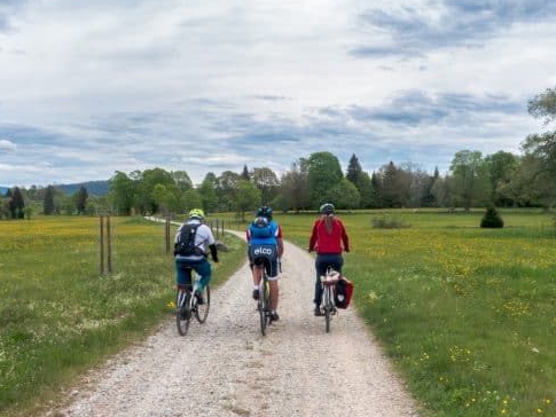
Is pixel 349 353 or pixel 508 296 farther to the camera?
pixel 508 296

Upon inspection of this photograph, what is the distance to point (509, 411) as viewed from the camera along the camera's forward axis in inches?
266

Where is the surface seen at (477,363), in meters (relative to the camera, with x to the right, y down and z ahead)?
(3.00, 2.35, 8.64)

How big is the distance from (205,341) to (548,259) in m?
20.9

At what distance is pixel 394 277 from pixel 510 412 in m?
12.9

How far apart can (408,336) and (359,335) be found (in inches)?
45.6

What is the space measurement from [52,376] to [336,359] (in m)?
4.61

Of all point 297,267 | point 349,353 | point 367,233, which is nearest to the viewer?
point 349,353

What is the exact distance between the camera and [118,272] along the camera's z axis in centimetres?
1927

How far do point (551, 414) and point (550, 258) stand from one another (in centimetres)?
2226

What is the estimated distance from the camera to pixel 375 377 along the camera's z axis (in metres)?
8.44

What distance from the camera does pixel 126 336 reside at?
10.4m

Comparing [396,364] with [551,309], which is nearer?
[396,364]

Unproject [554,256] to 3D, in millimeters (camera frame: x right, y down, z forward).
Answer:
(13606, 2321, 28322)

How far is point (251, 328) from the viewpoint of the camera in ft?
38.4

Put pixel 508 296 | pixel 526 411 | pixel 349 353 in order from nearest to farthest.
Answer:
pixel 526 411 < pixel 349 353 < pixel 508 296

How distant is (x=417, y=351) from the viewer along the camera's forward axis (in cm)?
959

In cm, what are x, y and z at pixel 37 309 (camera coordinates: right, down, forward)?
(-563, 238, 1222)

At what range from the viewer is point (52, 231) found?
52964 millimetres

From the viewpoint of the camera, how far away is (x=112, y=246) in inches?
1264

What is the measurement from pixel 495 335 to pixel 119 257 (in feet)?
61.6

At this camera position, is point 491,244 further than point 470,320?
Yes

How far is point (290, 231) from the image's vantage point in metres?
62.1
